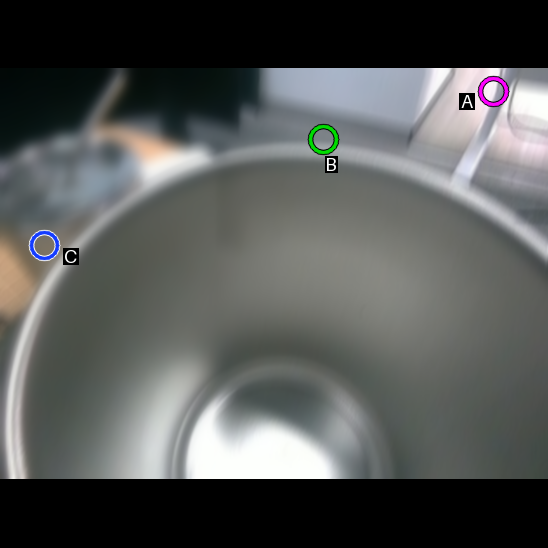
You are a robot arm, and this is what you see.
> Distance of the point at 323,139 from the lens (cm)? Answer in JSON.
{"value_cm": 178.2}
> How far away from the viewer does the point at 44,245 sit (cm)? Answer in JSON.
{"value_cm": 18.5}
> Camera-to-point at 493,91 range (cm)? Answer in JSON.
{"value_cm": 201.4}
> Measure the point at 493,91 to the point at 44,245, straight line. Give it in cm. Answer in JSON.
{"value_cm": 240.2}
